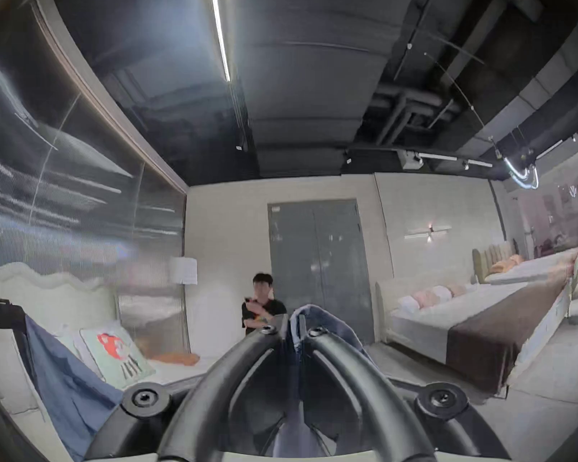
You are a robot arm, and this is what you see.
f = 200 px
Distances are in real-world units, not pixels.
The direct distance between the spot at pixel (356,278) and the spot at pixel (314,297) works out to 70.3 centimeters.
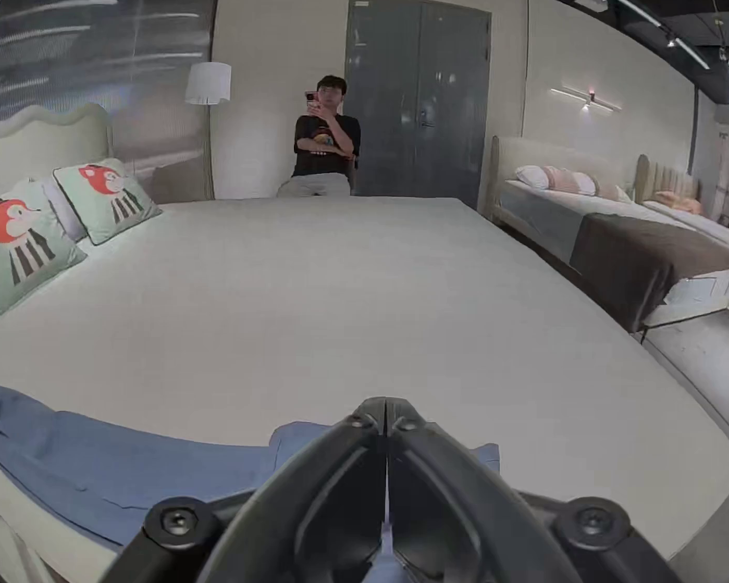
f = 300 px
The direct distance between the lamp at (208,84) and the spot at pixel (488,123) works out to 261.8 centimeters.
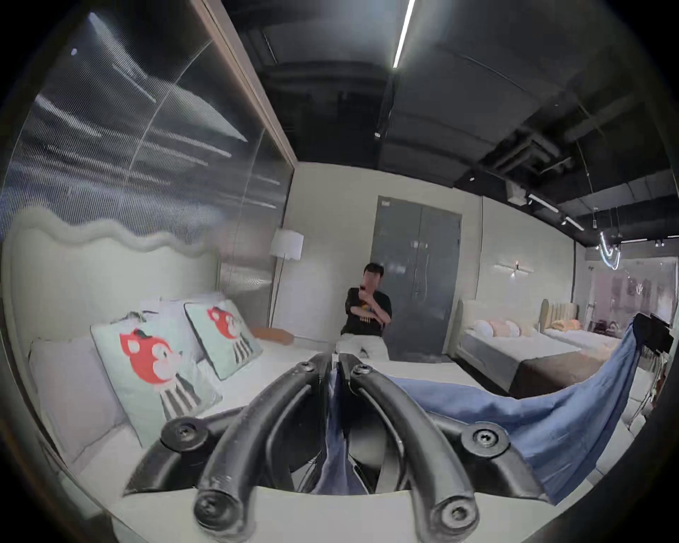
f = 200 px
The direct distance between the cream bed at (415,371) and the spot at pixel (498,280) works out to 284.7 centimeters.
